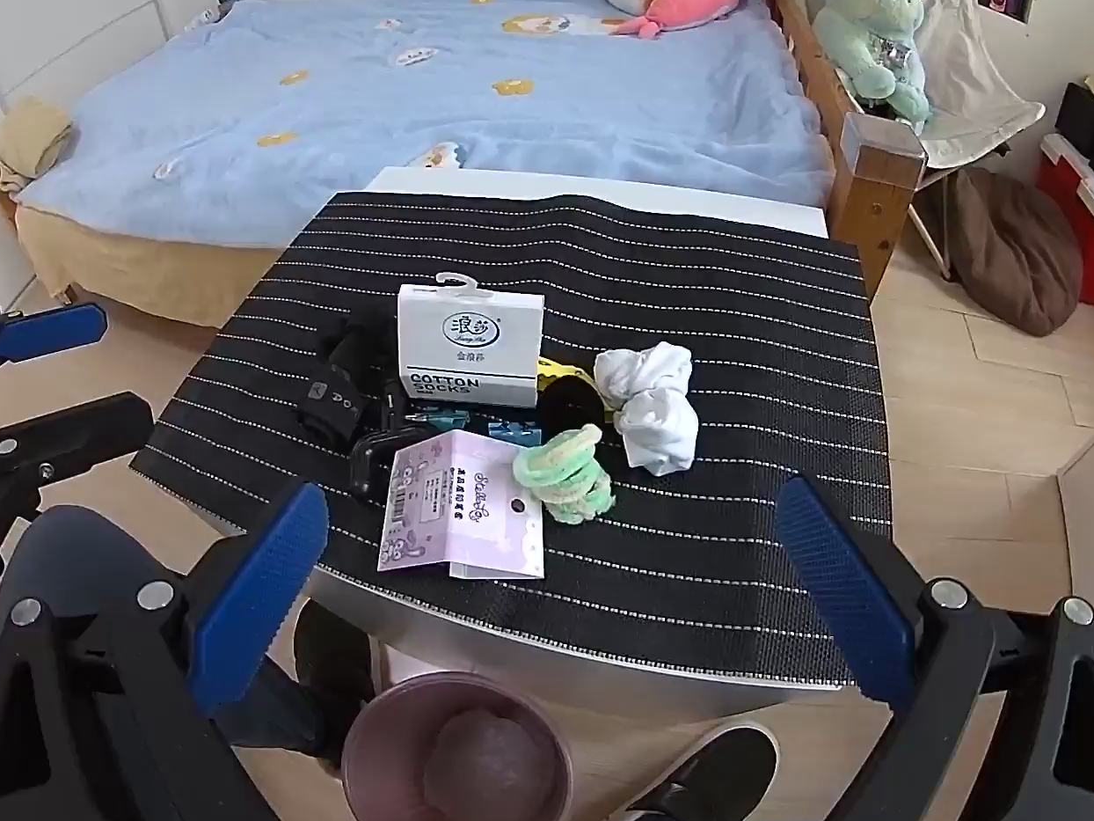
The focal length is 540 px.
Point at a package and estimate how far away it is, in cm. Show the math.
Position in the image: (468, 344)
Endpoints: (397, 334), (540, 343)
Apparent size = sqrt((540 - 397)**2 + (343 - 334)**2) = 143 px
Actual size ~ 6.5 cm
Distance = focal length * actual size / apparent size = 540 * 6.5 / 143 = 24.5 cm
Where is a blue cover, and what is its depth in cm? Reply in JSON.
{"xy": [229, 134], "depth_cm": 74.6}
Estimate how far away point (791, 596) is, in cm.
19.5
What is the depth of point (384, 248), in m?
0.387
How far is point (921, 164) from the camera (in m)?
0.336
